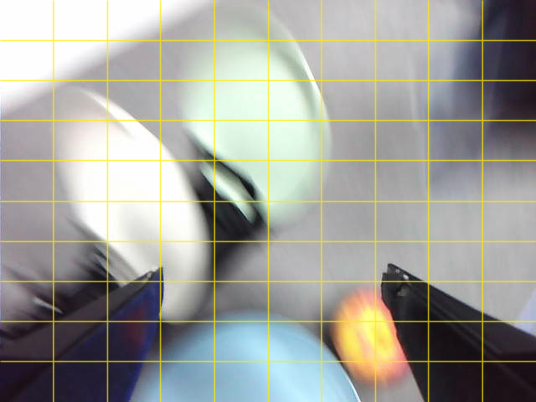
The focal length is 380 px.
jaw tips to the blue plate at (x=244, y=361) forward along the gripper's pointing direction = 19 centimeters
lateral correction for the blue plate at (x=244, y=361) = left
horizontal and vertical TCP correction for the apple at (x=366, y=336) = right by 8 centimeters / down by 16 centimeters
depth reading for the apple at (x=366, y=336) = 34 centimeters
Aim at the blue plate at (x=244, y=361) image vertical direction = down
